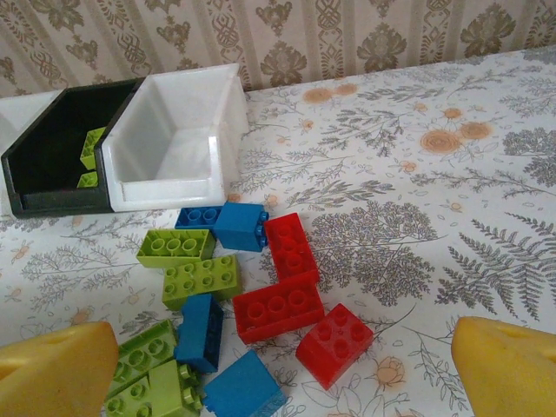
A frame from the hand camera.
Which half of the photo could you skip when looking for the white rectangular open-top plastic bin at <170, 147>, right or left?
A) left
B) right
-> B) right
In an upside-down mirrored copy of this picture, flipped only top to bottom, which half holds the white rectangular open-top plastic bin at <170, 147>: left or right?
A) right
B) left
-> B) left
